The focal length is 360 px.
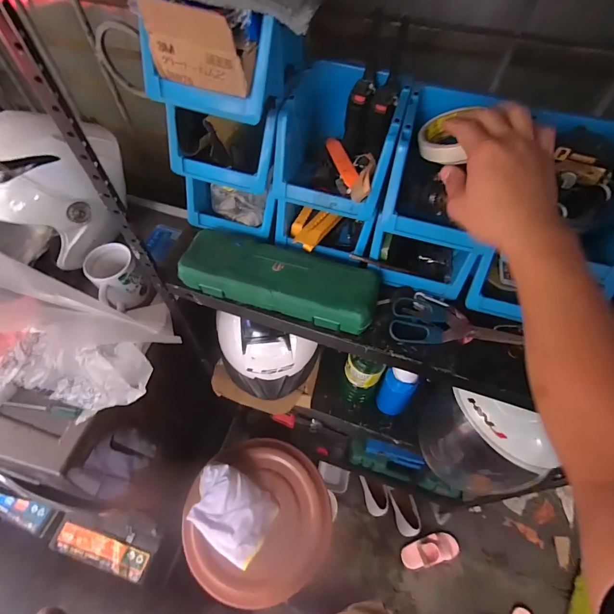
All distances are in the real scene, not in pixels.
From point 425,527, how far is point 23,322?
1.297 metres

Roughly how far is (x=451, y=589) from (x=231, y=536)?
0.806 metres

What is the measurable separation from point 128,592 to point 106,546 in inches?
5.29

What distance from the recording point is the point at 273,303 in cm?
51.0

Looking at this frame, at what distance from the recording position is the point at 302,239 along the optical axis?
0.562 metres

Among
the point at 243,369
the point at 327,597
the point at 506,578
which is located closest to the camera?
the point at 243,369

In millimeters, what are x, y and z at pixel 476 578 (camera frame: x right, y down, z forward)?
(559, 894, 1202)

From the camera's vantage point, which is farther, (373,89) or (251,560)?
(251,560)

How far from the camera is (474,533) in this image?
4.107 ft

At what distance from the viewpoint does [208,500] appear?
36.20 inches

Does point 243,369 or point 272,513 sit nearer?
point 243,369

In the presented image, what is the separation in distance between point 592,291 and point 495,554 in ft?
4.501

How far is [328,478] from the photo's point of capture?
1359mm

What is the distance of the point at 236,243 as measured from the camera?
1.777 ft

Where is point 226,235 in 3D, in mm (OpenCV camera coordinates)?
(-121, -109, 553)

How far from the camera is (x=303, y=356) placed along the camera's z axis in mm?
748

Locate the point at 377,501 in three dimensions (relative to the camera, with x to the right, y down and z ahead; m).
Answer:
(0.247, 0.681, 1.280)

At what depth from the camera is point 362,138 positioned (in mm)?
514

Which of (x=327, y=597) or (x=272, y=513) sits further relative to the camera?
(x=327, y=597)

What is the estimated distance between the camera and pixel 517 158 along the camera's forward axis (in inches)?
12.56

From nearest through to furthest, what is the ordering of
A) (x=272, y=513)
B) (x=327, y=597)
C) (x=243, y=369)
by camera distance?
(x=243, y=369) < (x=272, y=513) < (x=327, y=597)

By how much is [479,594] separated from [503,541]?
0.628 ft

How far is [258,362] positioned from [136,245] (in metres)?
0.328
